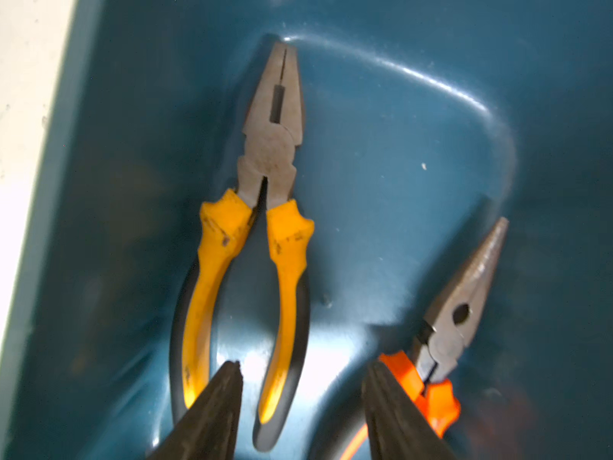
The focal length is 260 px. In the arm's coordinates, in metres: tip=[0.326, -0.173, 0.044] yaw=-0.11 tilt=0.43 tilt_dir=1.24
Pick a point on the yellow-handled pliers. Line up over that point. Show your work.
Yellow-handled pliers: pixel (273, 123)
Spot straight below the gripper: (301, 352)
Offset right in the image ≈ -0.011 m
Offset up in the image ≈ 0.088 m
Image right, in the arm's axes = (cos(yaw), sin(yaw)) = (cos(-0.11), sin(-0.11)) = (0.994, -0.110)
Image up, in the arm's axes = (-sin(yaw), cos(yaw)) = (0.110, 0.994)
Move = offset right * image right + offset up * image up = -0.011 * (0.994, -0.110) + 0.088 * (0.110, 0.994) = (-0.001, 0.089) m
Goal = tip + move = (0.326, -0.173) + (-0.001, 0.089) = (0.325, -0.084) m
Distance to move = sqrt((-0.001)^2 + 0.089^2) = 0.089 m
Lined up to begin with (within 0.02 m)? 0.089 >= 0.02, so no
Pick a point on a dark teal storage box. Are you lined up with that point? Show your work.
Dark teal storage box: pixel (480, 110)
Spot straight below the gripper: (301, 352)
Offset right in the image ≈ 0.086 m
Offset up in the image ≈ 0.100 m
Image right, in the arm's axes = (cos(yaw), sin(yaw)) = (cos(-0.11), sin(-0.11)) = (0.994, -0.110)
Image up, in the arm's axes = (-sin(yaw), cos(yaw)) = (0.110, 0.994)
Move = offset right * image right + offset up * image up = 0.086 * (0.994, -0.110) + 0.100 * (0.110, 0.994) = (0.096, 0.090) m
Goal = tip + move = (0.326, -0.173) + (0.096, 0.090) = (0.422, -0.083) m
Distance to move = sqrt(0.096^2 + 0.090^2) = 0.132 m
Lined up (within 0.02 m)? 0.132 >= 0.02, so no
